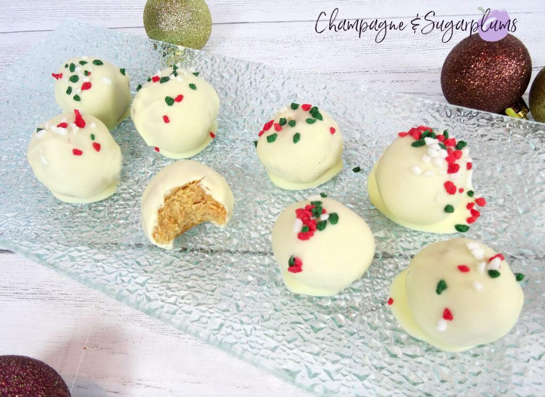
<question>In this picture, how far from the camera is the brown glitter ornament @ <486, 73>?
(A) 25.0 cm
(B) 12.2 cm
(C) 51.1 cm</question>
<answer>A</answer>
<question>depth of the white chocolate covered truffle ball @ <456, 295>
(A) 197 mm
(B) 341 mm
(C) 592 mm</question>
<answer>A</answer>
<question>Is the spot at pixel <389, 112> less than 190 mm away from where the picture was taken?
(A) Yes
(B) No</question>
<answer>B</answer>
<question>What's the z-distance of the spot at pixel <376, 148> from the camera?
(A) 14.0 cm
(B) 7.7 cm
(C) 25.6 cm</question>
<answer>C</answer>
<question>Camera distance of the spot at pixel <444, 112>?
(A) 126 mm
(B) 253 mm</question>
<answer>B</answer>
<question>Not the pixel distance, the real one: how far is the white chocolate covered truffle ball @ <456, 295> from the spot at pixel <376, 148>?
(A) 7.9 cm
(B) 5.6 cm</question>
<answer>A</answer>
